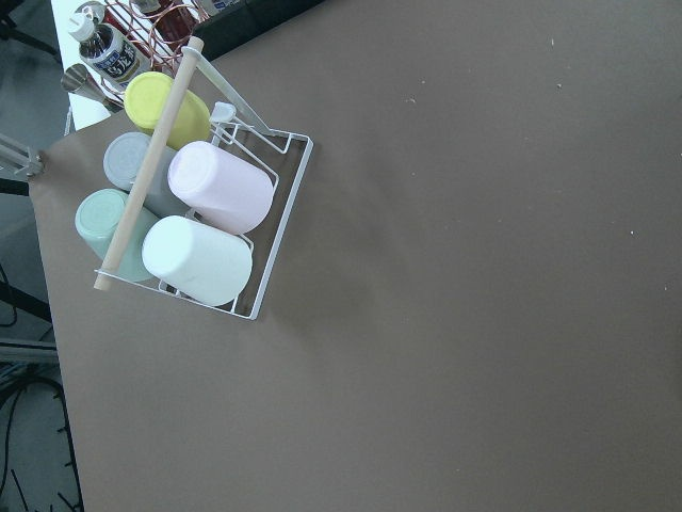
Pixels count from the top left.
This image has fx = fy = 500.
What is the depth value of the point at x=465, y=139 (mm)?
The depth is 555 mm.
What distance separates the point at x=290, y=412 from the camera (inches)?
The point at x=290, y=412 sits about 21.2 in away.
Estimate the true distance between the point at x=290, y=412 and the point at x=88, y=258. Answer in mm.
My estimate is 349 mm.
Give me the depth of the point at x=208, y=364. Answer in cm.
57.9 cm from the camera.
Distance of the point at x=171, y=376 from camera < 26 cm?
no
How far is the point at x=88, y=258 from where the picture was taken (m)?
I'd estimate 0.661 m.
